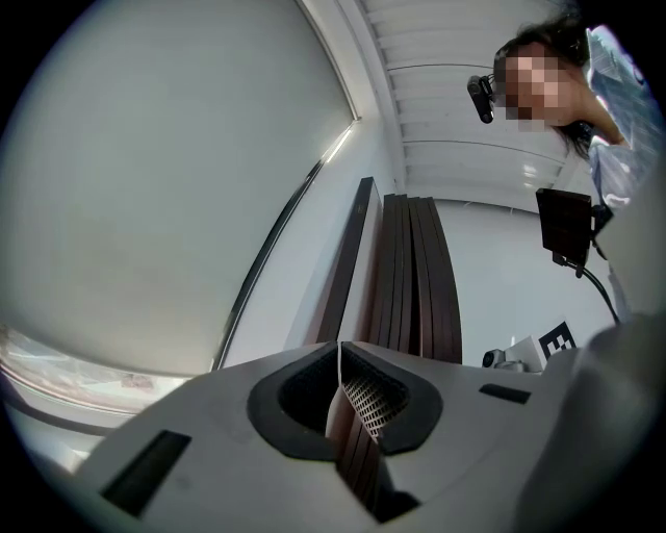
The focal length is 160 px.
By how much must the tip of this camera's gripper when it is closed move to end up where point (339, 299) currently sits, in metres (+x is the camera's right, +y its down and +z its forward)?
(0.006, 0.053, 0.374)

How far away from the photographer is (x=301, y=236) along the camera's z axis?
23.59 inches

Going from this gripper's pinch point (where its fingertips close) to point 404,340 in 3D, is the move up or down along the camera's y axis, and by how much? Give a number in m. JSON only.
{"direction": "down", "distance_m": 0.190}

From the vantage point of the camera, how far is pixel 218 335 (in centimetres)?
48.3

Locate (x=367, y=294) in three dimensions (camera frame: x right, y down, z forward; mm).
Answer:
(128, 113, 608)

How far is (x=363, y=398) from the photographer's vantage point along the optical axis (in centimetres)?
8.0

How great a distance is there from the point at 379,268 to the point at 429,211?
1.183 ft

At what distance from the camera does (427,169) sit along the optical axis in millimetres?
1490

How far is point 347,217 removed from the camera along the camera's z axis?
631mm

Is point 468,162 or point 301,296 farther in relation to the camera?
point 468,162

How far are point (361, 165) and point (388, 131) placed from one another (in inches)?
34.80

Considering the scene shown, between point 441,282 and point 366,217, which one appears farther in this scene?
point 366,217

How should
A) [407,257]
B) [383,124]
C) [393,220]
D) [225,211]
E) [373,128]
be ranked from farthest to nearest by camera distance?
[383,124]
[373,128]
[393,220]
[407,257]
[225,211]

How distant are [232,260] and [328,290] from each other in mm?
369

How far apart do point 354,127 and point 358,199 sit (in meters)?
0.88

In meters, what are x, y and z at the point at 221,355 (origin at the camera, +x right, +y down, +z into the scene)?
(-0.420, 0.332, 0.457)

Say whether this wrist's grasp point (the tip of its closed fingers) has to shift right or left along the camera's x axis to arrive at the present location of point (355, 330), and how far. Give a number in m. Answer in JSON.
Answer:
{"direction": "right", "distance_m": 0.064}

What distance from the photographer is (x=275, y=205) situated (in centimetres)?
63.9

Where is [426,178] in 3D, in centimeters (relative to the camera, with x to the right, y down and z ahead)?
(109.1, -104.8, 159.9)

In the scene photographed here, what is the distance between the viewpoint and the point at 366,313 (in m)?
0.59

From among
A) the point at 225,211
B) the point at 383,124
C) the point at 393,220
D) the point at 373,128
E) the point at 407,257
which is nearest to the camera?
the point at 225,211

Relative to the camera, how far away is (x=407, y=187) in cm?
177.2

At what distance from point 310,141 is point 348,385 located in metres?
1.01

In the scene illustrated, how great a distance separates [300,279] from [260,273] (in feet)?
0.68

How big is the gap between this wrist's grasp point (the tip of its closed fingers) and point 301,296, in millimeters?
381

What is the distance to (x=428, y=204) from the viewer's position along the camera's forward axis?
0.66 meters

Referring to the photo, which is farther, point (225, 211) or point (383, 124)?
point (383, 124)
